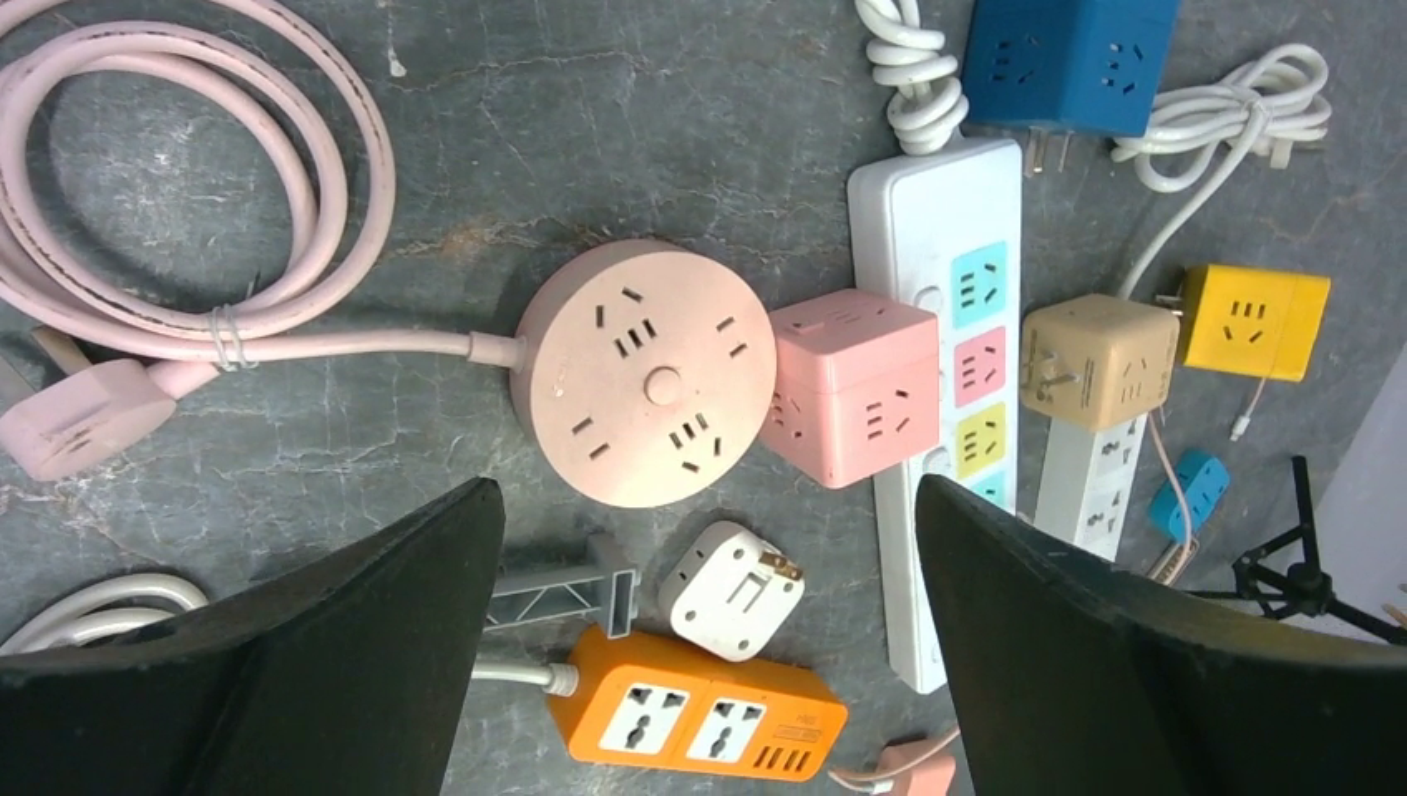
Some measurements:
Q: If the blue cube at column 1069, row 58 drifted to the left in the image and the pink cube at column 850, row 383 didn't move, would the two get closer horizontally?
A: yes
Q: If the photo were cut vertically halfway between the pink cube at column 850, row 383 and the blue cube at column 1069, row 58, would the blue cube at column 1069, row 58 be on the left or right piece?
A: right
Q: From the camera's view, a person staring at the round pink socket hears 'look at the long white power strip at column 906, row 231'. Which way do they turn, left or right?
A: right
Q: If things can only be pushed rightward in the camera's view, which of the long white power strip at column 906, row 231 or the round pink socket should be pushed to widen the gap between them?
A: the long white power strip
